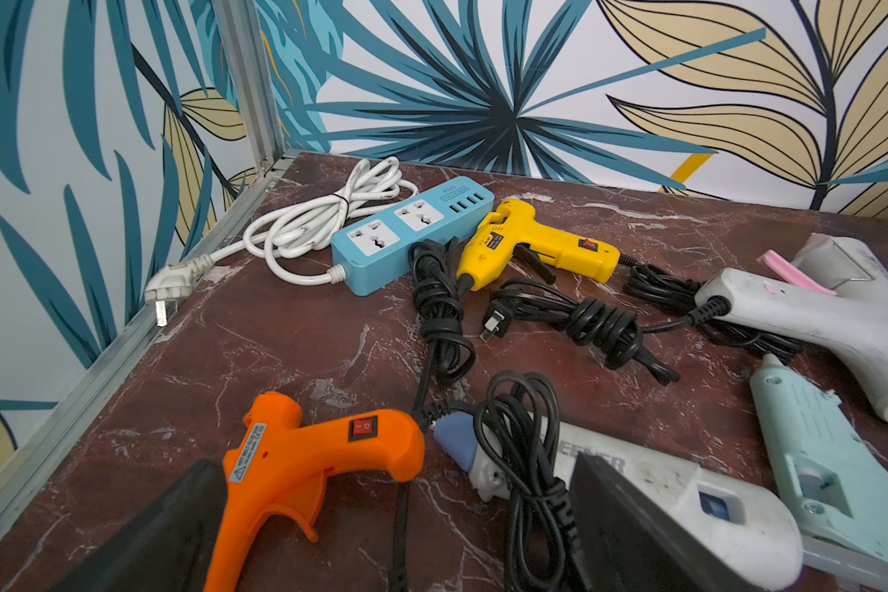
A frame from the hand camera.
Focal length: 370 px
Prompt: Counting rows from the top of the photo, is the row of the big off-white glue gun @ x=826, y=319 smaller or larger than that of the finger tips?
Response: smaller

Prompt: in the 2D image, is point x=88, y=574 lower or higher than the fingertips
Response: lower

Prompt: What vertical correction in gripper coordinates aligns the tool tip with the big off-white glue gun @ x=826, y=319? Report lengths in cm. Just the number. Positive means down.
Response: 4.9

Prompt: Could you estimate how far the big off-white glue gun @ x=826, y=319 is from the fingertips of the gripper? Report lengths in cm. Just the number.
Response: 31.4

